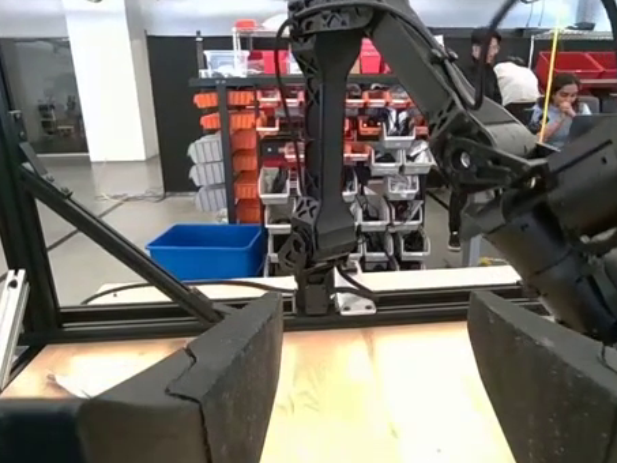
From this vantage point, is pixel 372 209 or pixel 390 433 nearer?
pixel 390 433

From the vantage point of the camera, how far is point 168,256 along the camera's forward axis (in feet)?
6.996

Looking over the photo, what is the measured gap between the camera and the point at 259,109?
2385 millimetres

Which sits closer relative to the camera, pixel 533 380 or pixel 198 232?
pixel 533 380

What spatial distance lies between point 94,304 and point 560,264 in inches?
24.69

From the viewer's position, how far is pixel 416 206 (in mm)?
2223

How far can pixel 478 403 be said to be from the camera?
1.481ft

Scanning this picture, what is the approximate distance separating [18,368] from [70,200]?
0.701ft

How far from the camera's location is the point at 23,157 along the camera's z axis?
52.7cm

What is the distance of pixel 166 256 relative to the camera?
2.133 metres

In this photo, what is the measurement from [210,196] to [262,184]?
63.2 centimetres

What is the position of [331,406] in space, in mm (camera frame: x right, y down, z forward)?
(25, 184, 459)

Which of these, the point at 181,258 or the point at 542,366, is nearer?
the point at 542,366

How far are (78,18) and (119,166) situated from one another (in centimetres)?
161.1

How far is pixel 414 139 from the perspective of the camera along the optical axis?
2114 mm

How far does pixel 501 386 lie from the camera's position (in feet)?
0.283

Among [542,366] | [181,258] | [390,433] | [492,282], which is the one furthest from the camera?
[181,258]

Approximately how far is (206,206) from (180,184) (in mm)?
1799

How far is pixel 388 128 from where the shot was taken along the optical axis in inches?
83.21

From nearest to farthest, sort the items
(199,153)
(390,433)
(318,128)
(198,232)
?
(390,433) < (318,128) < (198,232) < (199,153)

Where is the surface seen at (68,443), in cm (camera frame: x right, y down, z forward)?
(-1.9, 1.7, 3.6)

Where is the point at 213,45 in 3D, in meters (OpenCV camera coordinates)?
(-0.806, -1.582, 3.778)

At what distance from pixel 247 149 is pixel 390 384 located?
7.324ft
